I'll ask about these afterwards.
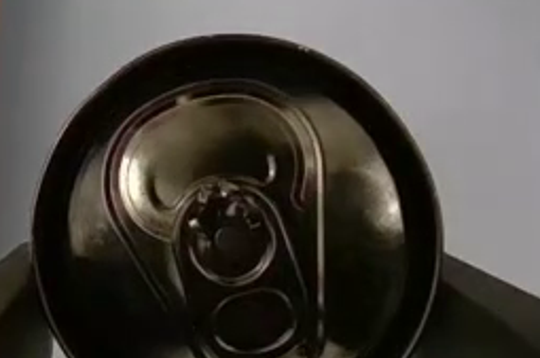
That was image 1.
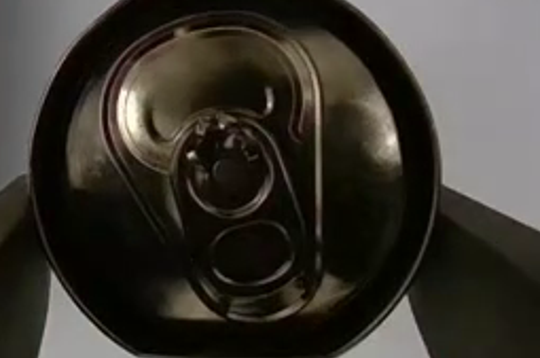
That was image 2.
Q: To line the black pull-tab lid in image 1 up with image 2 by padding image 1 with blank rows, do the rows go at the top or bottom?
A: bottom
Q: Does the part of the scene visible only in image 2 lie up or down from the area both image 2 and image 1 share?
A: down
